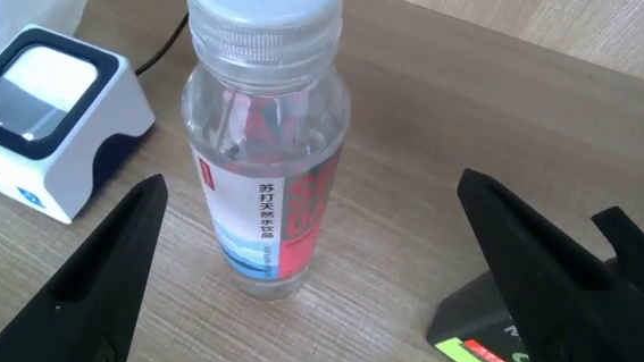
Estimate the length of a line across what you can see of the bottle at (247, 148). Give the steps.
True size: about 5.2 cm
Endpoints: (191, 148), (341, 148)
Size in pixels = 341 - 191 = 150 px
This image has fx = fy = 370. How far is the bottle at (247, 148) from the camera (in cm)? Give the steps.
Distance = focal length * true size / size in pixels = 370 * 5.2 / 150 = 12.8 cm
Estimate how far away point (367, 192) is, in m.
0.294
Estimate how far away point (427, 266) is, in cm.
26.6
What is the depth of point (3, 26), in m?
0.299
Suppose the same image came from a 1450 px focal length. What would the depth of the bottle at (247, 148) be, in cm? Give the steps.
Distance = focal length * true size / size in pixels = 1450 * 5.2 / 150 = 50.3 cm
